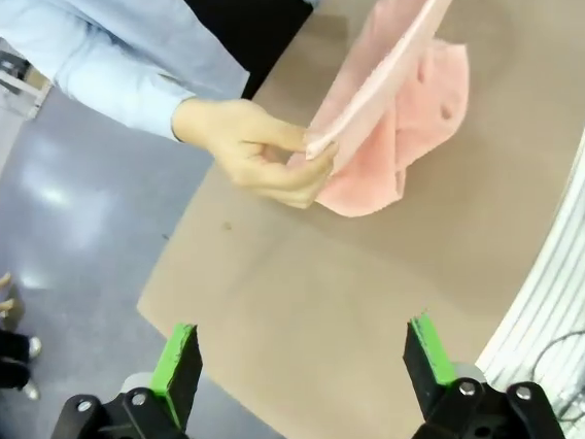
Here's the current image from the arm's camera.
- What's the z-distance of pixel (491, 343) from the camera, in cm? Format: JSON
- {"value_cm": 63.7}
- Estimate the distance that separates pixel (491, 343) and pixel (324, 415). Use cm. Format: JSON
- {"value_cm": 35.7}
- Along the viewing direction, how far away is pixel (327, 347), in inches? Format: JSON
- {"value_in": 23.5}
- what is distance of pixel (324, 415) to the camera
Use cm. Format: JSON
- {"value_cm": 57.3}
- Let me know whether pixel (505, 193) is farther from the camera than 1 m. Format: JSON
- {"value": false}
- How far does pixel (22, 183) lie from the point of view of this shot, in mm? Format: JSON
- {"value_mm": 2321}
